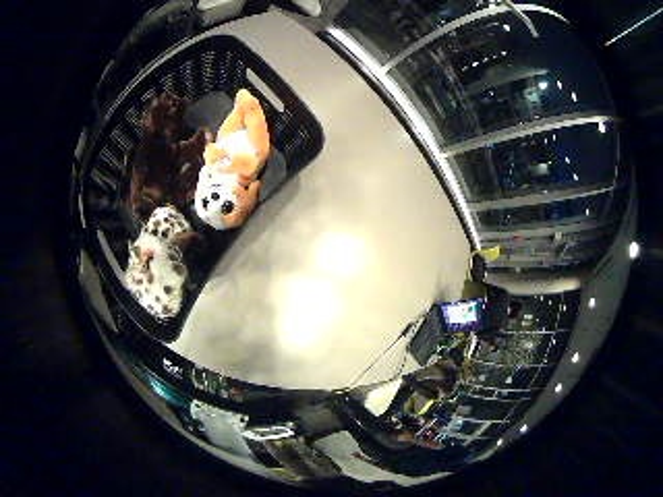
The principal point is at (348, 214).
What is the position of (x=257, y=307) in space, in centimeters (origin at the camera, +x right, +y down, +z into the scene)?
(-17.8, 19.0, 23.3)

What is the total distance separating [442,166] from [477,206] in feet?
4.252

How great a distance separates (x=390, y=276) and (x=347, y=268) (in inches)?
6.89

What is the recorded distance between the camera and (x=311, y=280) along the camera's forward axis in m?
0.307

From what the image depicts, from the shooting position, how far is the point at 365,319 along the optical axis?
1.243ft

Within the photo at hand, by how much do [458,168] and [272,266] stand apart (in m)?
2.948

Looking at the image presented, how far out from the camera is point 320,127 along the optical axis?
0.196 m

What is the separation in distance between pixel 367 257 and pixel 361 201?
0.151 metres

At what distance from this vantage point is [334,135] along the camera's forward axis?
38.1 cm

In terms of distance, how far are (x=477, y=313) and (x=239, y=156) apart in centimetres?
103.3

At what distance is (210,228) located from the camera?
0.657 ft

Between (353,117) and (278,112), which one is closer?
(278,112)

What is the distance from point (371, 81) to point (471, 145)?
4.517ft

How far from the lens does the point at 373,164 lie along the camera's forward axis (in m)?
0.457

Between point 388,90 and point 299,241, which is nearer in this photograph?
point 299,241

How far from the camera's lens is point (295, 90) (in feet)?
1.047

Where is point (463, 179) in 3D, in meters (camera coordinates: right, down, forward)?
(1.900, -0.483, 2.290)

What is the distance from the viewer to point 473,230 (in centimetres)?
244.9

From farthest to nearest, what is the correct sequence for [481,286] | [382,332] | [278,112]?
[481,286], [382,332], [278,112]

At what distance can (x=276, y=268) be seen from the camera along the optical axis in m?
0.269

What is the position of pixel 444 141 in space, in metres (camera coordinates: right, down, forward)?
(1.340, -0.950, 1.950)

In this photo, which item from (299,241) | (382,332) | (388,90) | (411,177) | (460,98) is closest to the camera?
(299,241)

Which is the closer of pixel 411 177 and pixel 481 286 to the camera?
pixel 411 177
